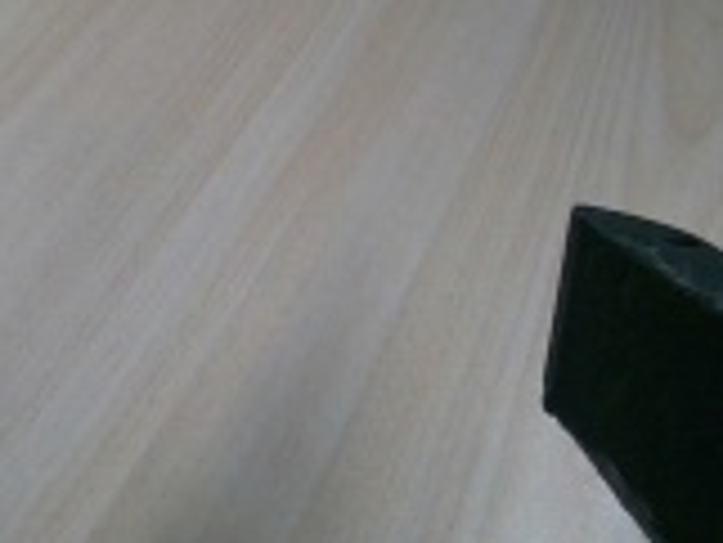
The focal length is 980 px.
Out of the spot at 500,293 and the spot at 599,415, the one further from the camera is the spot at 500,293.
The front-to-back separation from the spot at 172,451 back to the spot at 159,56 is 41 millimeters.
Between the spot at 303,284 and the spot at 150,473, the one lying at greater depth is the spot at 303,284.
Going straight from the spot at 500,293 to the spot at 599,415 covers 87 millimeters.
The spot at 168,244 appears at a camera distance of 173 millimeters.
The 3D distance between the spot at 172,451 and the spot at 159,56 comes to 84 millimeters.
